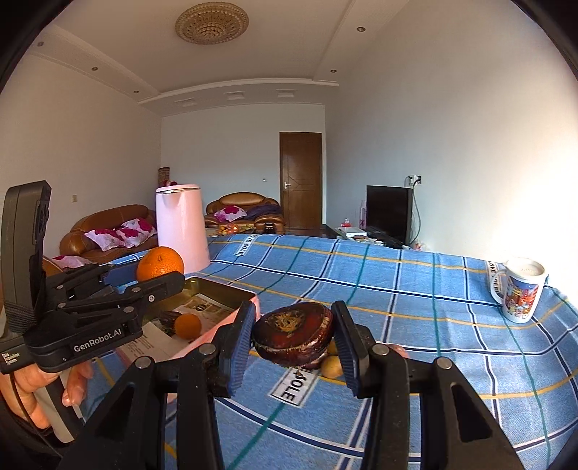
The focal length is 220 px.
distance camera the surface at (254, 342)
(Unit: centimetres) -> 9.7
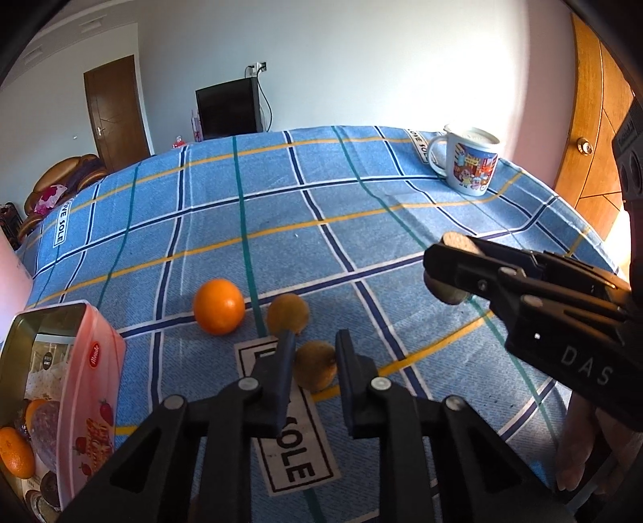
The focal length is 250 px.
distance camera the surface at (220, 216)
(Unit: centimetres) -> 25.6
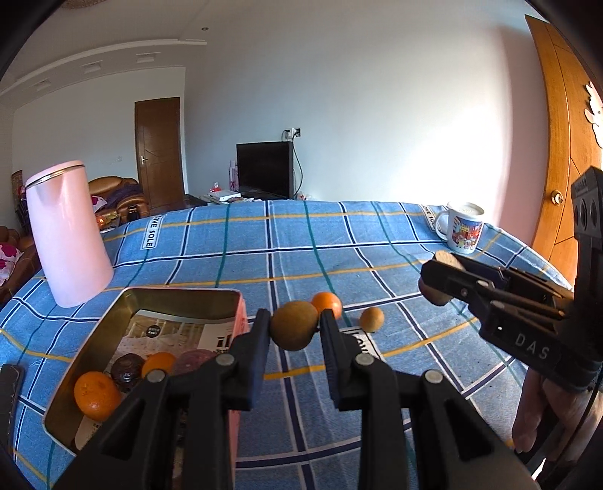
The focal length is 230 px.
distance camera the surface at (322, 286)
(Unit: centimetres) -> 30.9
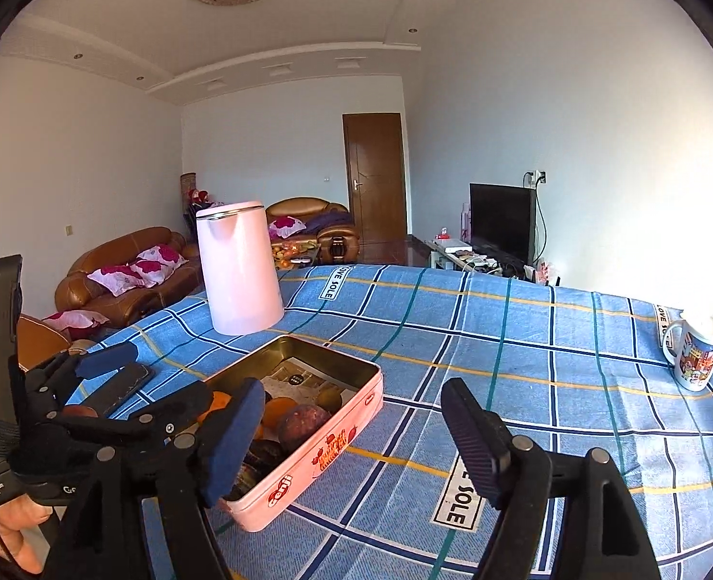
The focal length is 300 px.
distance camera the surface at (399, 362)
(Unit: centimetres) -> 36.7
